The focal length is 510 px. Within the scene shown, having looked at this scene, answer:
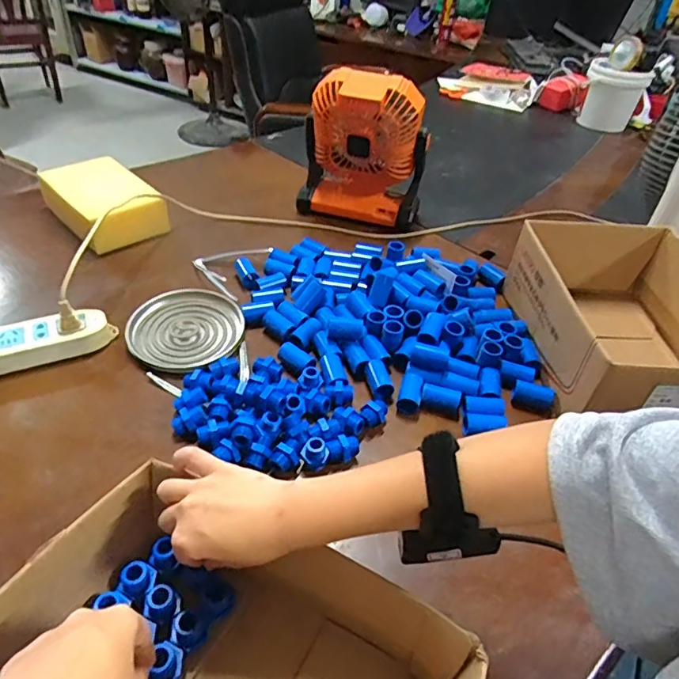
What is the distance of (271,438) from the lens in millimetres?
533

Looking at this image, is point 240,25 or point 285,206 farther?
point 240,25

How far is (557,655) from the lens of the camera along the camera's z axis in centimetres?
41.4

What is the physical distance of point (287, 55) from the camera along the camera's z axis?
1.719 metres

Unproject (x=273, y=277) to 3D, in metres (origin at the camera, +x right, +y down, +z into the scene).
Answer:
(-0.097, -0.091, 0.752)

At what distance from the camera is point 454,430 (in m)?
0.596

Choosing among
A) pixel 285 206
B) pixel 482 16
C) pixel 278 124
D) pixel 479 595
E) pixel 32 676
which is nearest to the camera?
pixel 32 676

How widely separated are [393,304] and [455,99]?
3.688 feet

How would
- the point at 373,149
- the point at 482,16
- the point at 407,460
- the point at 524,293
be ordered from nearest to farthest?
1. the point at 407,460
2. the point at 524,293
3. the point at 373,149
4. the point at 482,16

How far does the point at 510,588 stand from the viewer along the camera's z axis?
1.509ft

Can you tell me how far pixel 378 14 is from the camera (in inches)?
93.39

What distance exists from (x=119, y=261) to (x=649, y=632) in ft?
2.608

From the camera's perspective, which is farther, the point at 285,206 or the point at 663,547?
the point at 285,206

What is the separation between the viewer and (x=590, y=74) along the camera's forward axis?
131.8cm

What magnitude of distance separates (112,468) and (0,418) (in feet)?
0.464

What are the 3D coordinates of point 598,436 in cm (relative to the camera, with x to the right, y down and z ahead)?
(14.7, 5.5, 29.0)

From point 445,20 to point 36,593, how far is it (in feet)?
8.162

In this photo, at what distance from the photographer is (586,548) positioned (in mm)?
301

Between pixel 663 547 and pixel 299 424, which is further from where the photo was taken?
pixel 299 424

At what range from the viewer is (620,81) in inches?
50.63

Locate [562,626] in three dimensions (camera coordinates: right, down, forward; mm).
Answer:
(186, 240, 428)

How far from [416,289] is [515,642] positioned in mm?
439

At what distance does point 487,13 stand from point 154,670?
7.809 ft
